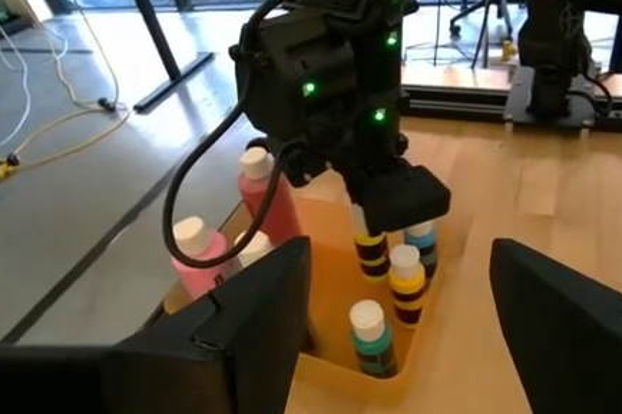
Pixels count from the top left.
Tapping the shorter pink bottle at column 201, row 242 on its left edge sends it which way, toward the centre or away from the centre of the image?
A) toward the centre
B) away from the centre
A
Coming at the tall pink bottle at column 281, row 227 from the side opposite the gripper: is that from the right or left in the image?
A) right
B) left
B
